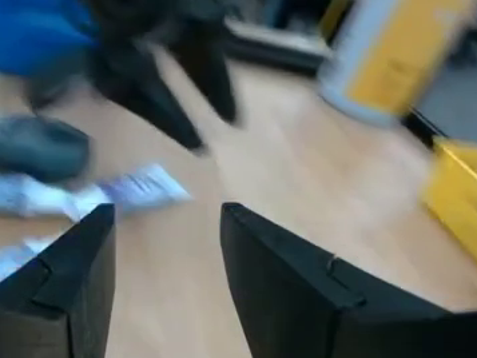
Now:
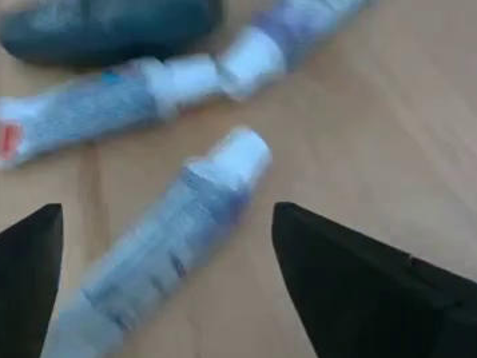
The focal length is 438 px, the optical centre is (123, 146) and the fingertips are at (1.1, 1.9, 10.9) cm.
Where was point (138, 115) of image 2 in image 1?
[9, 204]
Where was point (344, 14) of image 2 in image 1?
[154, 201]
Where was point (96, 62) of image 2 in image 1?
out of view
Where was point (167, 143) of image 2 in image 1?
[19, 226]
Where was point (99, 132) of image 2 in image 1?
out of view
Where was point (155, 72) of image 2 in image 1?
[32, 185]
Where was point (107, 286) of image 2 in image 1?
out of view
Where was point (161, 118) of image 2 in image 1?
[22, 212]
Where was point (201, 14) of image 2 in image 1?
[73, 165]
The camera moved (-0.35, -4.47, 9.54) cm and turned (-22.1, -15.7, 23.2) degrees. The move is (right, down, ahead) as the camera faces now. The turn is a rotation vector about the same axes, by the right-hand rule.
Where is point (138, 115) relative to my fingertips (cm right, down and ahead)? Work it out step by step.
Same point in image 1: (9, 204)
Lens distortion: small
Corrected for the turn = (9, 204) rotated by (22.1, 15.7, -23.2) degrees = (126, 53)
Parallax in y = 53 - 115 = -62 px
Pixels from centre = 53 - 146 = -93 px
Depth = (focal length * move down - pixels from centre * move ahead) / parallax = (438 * (-4.47) - (-93) * 9.54) / (-62) = (-1957.86 - (-887.22)) / (-62) = -1070.64 / (-62) = 17.3 cm
Right of the camera = (x - centre x) * depth / focal length = (138 - 123) * 17.3 / 438 = 0.6 cm
Down from the camera = (y - centre y) * depth / focal length = (115 - 146) * 17.3 / 438 = -1.2 cm
Offset = (right, down, depth) - fingertips = (0.6, -1.2, 17.3) - (1.1, 1.9, 10.9) = (-0.5, -3.1, 6.4) cm
Between the fingers? no
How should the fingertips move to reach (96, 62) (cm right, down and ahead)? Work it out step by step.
Same point in image 1: out of view, so can't triangulate
Depth: about 20.8 cm
Right of the camera = (x - centre x) * depth / focal length = (96 - 123) * 20.8 / 438 = -1.3 cm
Down from the camera = (y - centre y) * depth / focal length = (62 - 146) * 20.8 / 438 = -4.0 cm
Offset = (right, down, depth) - fingertips = (-1.3, -4.0, 20.8) - (1.1, 1.9, 10.9) = (-2.4, -5.9, 9.9) cm
Between the fingers? no
